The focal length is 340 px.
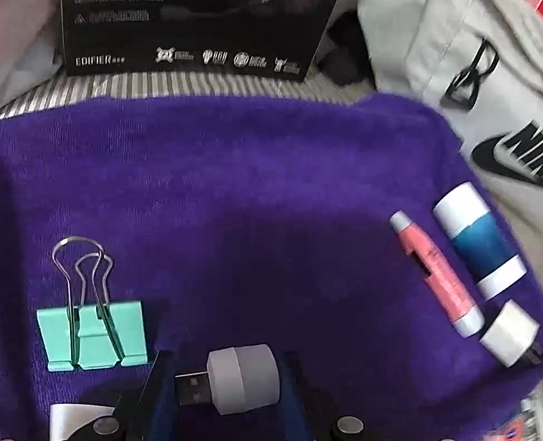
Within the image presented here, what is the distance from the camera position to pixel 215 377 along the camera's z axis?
0.100 m

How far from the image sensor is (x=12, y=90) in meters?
0.185

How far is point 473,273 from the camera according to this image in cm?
20.4

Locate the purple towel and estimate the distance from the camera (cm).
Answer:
(232, 199), 18.4 cm

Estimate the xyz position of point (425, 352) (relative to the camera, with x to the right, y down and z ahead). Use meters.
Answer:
(0.086, 0.068, 0.163)

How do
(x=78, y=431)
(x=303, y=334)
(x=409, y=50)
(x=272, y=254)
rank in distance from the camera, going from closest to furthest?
(x=78, y=431) → (x=303, y=334) → (x=272, y=254) → (x=409, y=50)

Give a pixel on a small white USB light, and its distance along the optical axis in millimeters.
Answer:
(240, 377), 100 millimeters

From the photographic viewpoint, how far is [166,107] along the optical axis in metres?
0.173

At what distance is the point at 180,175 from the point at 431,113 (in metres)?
0.209

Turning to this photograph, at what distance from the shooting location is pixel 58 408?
0.079 meters

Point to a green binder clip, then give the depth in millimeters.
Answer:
(90, 332), 107 millimeters

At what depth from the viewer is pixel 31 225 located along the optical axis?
0.449 feet

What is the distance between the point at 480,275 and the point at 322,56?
0.921 ft

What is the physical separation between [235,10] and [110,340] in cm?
24.2

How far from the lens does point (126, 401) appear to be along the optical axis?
7.8cm

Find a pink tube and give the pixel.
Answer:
[434,271]

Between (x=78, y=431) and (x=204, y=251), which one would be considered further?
(x=204, y=251)

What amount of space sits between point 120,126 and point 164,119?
0.024 metres

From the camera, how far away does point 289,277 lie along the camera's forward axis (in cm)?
16.5

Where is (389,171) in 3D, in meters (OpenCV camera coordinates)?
(0.089, -0.038, 0.245)

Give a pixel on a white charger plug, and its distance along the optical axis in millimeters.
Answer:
(509, 332), 161 millimeters

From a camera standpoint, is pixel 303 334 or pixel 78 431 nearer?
pixel 78 431

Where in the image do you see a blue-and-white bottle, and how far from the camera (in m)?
(479, 241), 0.197 m
